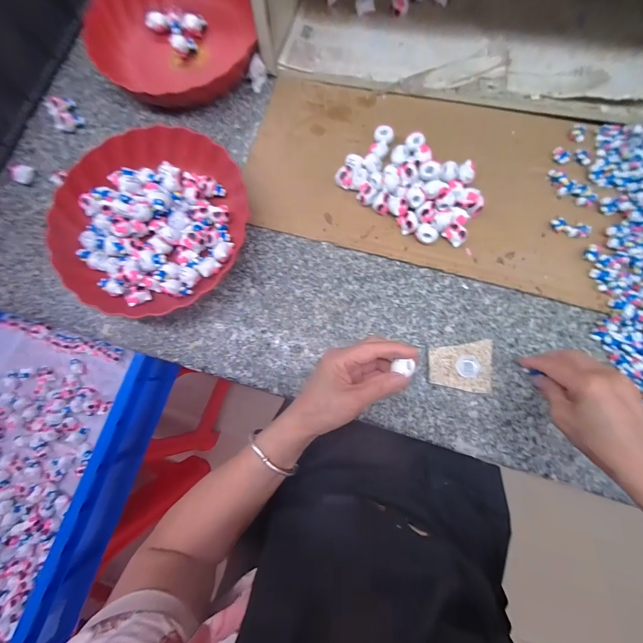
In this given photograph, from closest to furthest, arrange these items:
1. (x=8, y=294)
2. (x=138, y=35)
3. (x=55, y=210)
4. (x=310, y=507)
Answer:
(x=310, y=507) < (x=55, y=210) < (x=8, y=294) < (x=138, y=35)

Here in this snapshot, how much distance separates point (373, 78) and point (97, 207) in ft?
1.351

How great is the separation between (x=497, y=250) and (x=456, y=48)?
0.301 metres

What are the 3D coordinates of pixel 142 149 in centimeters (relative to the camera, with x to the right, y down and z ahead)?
(-23.8, -22.8, 38.6)

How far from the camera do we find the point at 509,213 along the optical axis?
0.372 metres

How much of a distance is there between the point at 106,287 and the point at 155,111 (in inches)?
11.21

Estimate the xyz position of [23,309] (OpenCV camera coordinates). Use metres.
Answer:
(-0.397, -0.016, 0.387)

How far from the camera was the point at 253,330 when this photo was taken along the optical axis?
1.213 ft

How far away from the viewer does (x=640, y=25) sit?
1.347ft

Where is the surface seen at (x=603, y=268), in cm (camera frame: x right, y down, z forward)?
(34.2, -6.5, 35.2)

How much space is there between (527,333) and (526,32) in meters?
0.444

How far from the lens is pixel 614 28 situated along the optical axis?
1.350ft

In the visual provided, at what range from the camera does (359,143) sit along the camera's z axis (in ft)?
1.338

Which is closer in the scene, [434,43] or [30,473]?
[434,43]

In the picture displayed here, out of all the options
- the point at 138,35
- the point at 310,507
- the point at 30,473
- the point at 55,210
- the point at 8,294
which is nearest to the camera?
the point at 310,507

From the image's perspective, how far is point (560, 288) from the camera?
35.7 cm

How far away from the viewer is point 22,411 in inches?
22.90

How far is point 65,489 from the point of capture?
1.826 feet

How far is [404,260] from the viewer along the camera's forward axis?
37.4 cm

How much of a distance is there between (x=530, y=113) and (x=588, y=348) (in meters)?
0.320

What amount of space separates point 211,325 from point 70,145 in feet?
1.170

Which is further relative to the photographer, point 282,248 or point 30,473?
point 30,473

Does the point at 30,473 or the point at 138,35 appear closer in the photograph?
the point at 138,35
